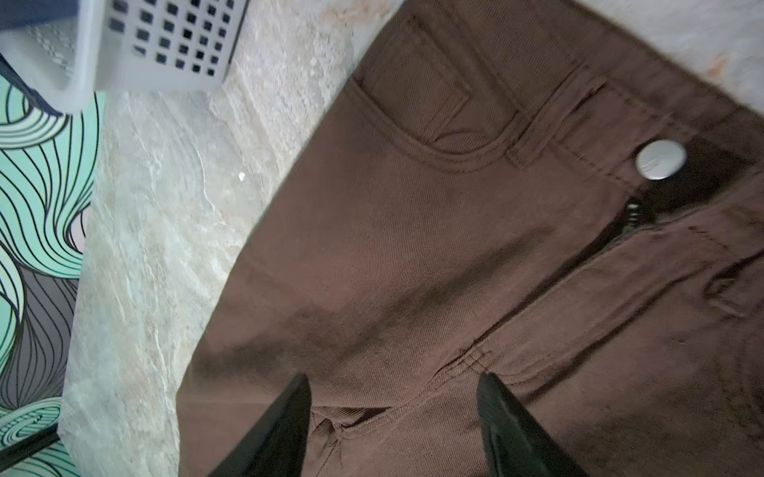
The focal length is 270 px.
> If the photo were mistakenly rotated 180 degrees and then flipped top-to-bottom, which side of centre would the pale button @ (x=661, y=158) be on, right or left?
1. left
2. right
1. left
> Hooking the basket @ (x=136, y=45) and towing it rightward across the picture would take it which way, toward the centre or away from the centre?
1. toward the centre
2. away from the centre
1. toward the centre
